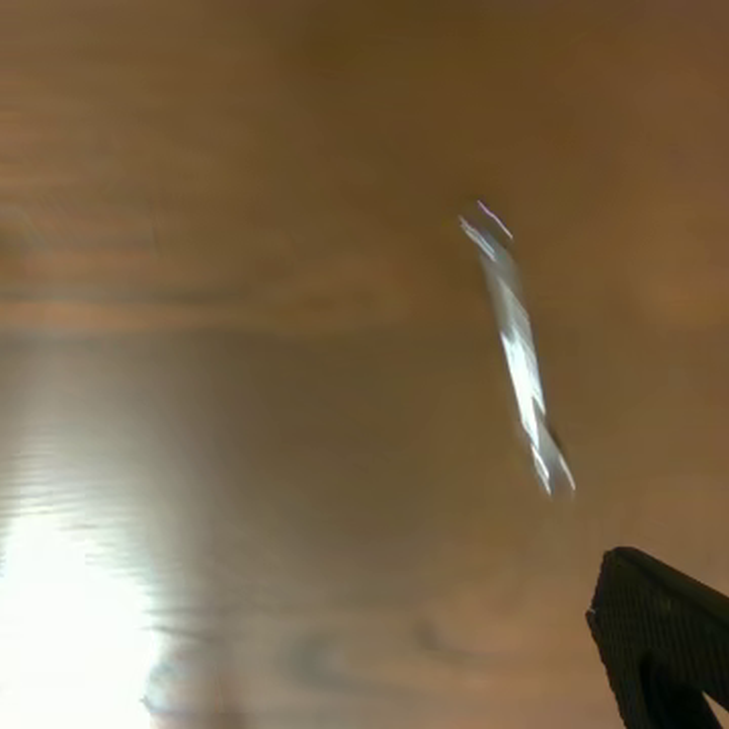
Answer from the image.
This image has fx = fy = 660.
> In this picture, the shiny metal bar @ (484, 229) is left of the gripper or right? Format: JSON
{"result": "right"}
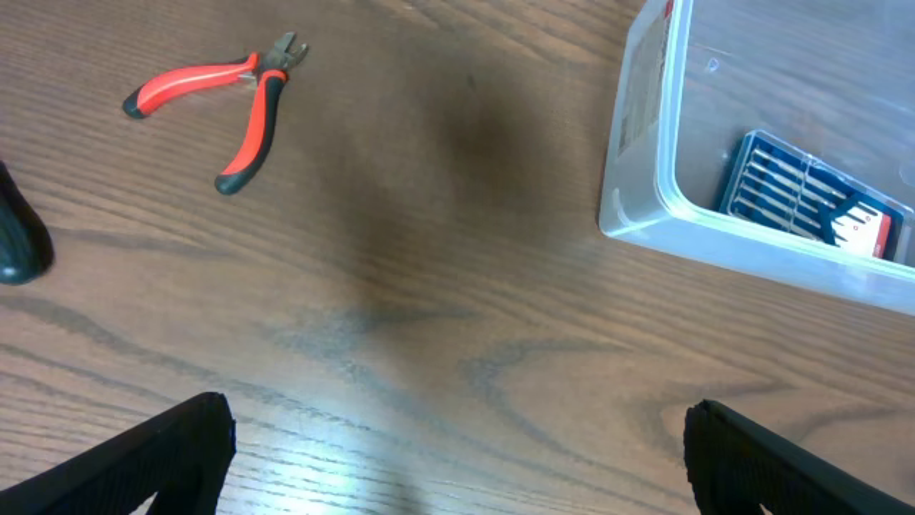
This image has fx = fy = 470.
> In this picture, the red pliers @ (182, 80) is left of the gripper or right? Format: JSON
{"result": "left"}
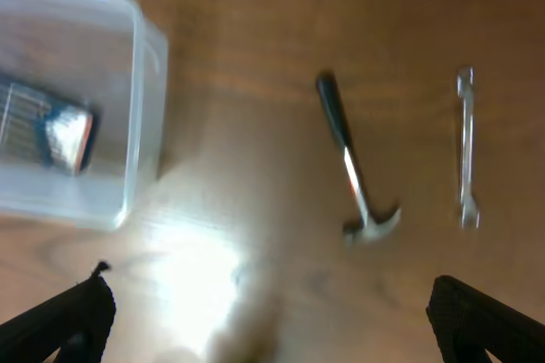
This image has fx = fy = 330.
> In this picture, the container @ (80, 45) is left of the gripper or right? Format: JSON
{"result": "left"}
